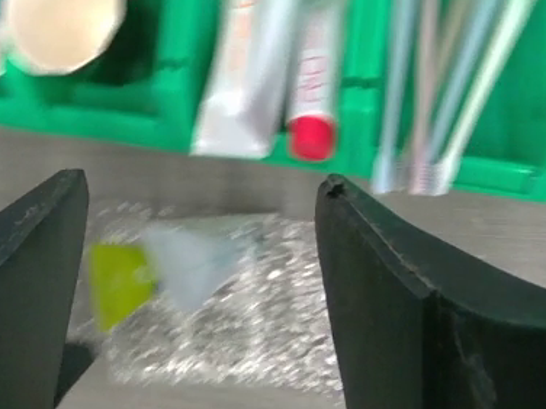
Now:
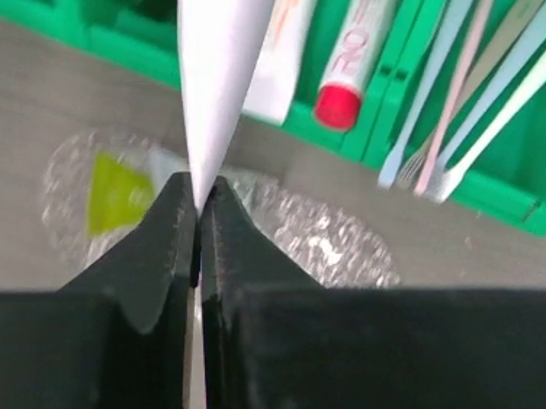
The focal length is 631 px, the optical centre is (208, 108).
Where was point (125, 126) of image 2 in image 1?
[112, 197]
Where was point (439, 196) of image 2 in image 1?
[437, 189]
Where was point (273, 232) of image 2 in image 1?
[286, 264]
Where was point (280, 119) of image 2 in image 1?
[263, 152]
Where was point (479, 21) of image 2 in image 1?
[430, 7]
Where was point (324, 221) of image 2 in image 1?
hidden
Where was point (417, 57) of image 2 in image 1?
[379, 60]
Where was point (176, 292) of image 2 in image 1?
on the gripper
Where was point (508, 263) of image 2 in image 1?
[522, 234]
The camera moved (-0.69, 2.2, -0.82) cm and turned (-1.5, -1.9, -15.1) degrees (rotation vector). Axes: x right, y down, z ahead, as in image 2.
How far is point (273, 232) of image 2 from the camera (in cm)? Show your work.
Same point in image 1: (286, 264)
Lens distortion: small
With the camera's turn undone = (286, 264) rotated by (1.5, 1.9, 15.1) degrees = (265, 265)
Parallax in y = 265 − 232 = 33 px
Pixels from centre = 265 − 108 = 157 px
Depth = (focal length × move down − pixels from centre × move ahead) ÷ parallax = (631 × 2.2 − 157 × (-0.82)) ÷ 33 = (1388.2 − (-128.74)) ÷ 33 = 1516.94 ÷ 33 = 46.0 cm
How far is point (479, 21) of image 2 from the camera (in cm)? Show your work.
Same point in image 1: (430, 7)
Lens distortion: small
With the camera's turn undone = (430, 7) rotated by (1.5, 1.9, 15.1) degrees = (476, 54)
Parallax in y = 54 − 21 = 33 px
Pixels from centre = 54 − 108 = -54 px
Depth = (focal length × move down − pixels from centre × move ahead) ÷ parallax = (631 × 2.2 − (-54) × (-0.82)) ÷ 33 = (1388.2 − 44.28) ÷ 33 = 1343.92 ÷ 33 = 40.7 cm
